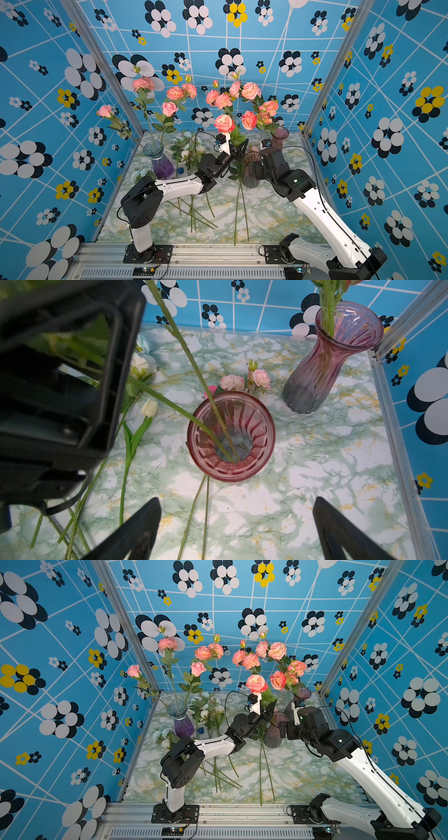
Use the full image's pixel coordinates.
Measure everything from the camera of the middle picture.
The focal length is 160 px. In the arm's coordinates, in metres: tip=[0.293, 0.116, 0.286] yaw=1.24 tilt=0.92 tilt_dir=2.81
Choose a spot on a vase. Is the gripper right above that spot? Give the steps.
Vase: pixel (266, 435)
Where the gripper would land: (232, 501)
Error right in the picture ~ 0.038 m
Error up in the picture ~ 0.065 m
Picture right, in the arm's axes = (cos(yaw), sin(yaw)) = (cos(1.24), sin(1.24)) = (0.325, 0.946)
Picture up, in the arm's axes = (-sin(yaw), cos(yaw)) = (-0.946, 0.325)
Move = error right * picture right + error up * picture up = 0.038 * (0.325, 0.946) + 0.065 * (-0.946, 0.325) = (-0.049, 0.057) m
Goal = tip + move = (0.293, 0.116) + (-0.049, 0.057) = (0.244, 0.173) m
Length of the move = sqrt((-0.049)**2 + 0.057**2) = 0.075 m
Lined up (within 0.02 m)? 0.075 >= 0.02, so no
